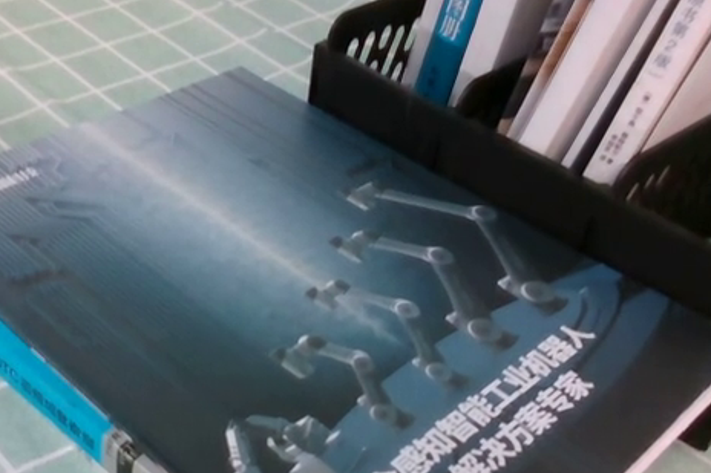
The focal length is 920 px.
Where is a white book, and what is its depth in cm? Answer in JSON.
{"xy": [652, 103], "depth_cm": 42.6}
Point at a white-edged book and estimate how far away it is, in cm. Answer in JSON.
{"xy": [512, 8], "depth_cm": 47.0}
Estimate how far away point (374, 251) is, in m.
0.443
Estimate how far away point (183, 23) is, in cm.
69.5
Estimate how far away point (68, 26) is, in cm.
68.6
